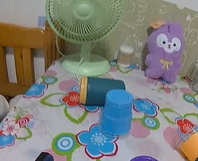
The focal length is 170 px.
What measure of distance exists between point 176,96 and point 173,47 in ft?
0.586

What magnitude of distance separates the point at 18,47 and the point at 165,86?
2.086ft

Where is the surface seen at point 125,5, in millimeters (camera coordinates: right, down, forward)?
(92, -288, 616)

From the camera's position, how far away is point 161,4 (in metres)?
0.587

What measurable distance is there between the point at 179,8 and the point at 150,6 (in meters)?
0.115

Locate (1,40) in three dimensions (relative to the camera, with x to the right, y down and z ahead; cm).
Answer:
(-45.6, -19.8, 70.2)

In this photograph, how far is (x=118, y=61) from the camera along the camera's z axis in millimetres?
676

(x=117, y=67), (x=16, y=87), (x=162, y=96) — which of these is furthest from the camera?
(x=16, y=87)

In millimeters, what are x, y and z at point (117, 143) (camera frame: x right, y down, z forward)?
(36, 125, 326)

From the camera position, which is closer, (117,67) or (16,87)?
(117,67)

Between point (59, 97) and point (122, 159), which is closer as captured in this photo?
point (122, 159)

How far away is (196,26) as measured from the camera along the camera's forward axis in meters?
0.596

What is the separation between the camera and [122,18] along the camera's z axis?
2.102 feet

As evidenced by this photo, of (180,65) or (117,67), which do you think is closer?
(180,65)

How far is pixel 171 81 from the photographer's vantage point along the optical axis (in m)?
0.600

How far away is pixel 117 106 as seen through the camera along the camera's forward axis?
314 millimetres

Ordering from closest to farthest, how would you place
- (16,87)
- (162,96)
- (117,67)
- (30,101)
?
(30,101) → (162,96) → (117,67) → (16,87)

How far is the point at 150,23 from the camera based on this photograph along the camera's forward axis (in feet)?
2.065

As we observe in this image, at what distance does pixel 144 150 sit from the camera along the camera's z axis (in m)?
0.314

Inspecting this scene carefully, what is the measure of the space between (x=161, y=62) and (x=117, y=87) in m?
0.248

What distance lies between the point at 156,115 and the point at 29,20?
63.0cm

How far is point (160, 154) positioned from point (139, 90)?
253mm

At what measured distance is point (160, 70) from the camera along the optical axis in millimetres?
586
